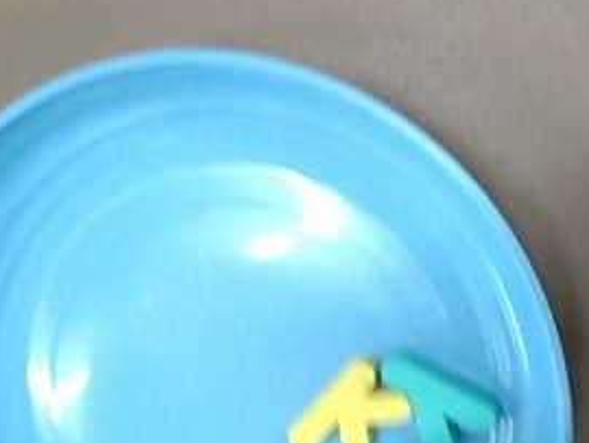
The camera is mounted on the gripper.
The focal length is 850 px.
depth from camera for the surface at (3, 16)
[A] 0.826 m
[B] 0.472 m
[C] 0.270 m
[C] 0.270 m
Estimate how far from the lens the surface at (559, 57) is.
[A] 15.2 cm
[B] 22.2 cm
[B] 22.2 cm
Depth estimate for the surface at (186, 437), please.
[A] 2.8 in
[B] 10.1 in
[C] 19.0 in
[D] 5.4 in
[B] 10.1 in
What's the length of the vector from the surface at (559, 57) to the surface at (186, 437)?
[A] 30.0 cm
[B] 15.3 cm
[B] 15.3 cm
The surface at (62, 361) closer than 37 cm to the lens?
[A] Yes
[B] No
[A] Yes
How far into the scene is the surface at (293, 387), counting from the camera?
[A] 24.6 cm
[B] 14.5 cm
[A] 24.6 cm
